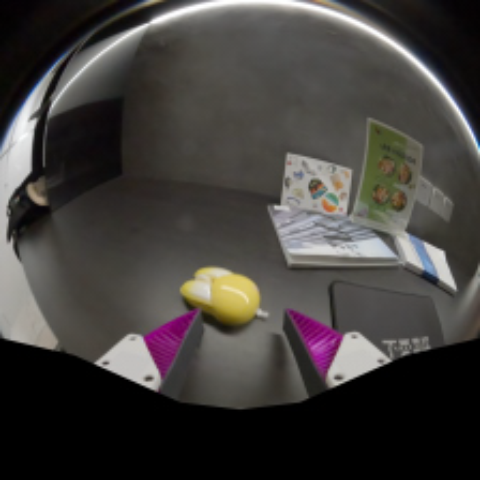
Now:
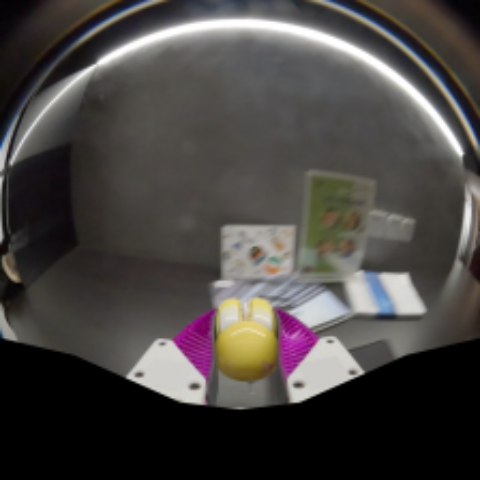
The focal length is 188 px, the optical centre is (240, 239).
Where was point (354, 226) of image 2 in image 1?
[406, 180]
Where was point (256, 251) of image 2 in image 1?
[315, 185]
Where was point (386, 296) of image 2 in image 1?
[429, 261]
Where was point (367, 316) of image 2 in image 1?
[415, 270]
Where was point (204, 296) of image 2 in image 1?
[261, 219]
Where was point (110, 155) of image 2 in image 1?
[173, 87]
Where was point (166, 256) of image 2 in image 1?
[220, 182]
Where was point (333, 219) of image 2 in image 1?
[389, 167]
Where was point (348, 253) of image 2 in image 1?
[399, 207]
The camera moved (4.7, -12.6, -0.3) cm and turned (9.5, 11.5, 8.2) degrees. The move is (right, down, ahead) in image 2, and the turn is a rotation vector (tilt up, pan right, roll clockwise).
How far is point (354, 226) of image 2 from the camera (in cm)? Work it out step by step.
Match in image 1: (406, 180)
Lens distortion: too large to triangulate
Estimated depth ~ 46.6 cm
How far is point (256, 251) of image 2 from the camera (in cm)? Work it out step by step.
Match in image 1: (315, 185)
Lens distortion: too large to triangulate
Estimated depth ~ 53.9 cm
